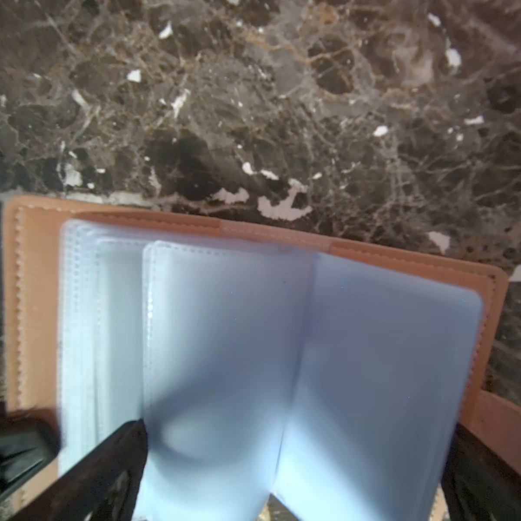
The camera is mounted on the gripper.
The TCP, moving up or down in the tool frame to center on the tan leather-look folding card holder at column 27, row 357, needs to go 29 mm up.
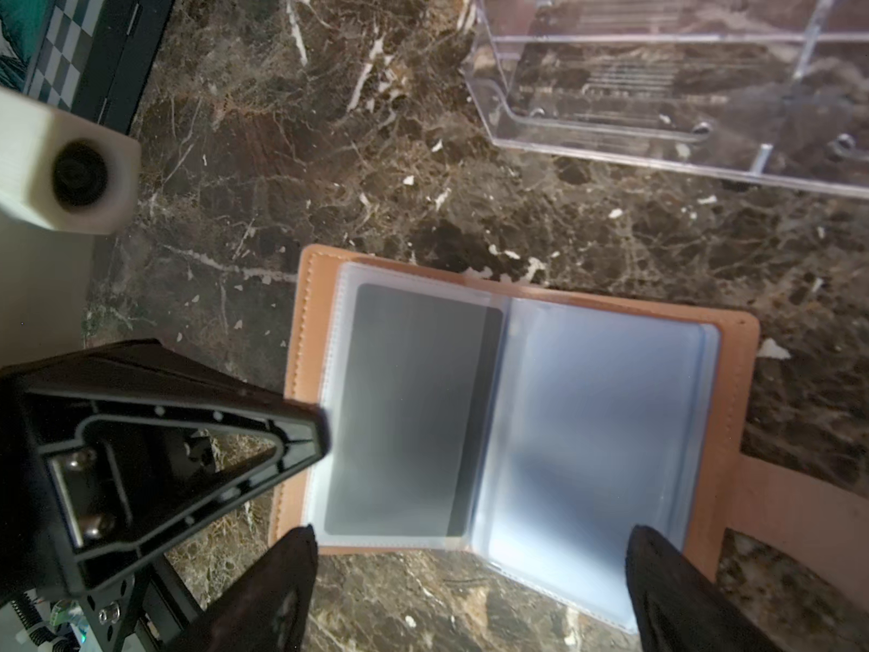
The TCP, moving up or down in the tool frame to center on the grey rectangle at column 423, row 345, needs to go 27 mm up.
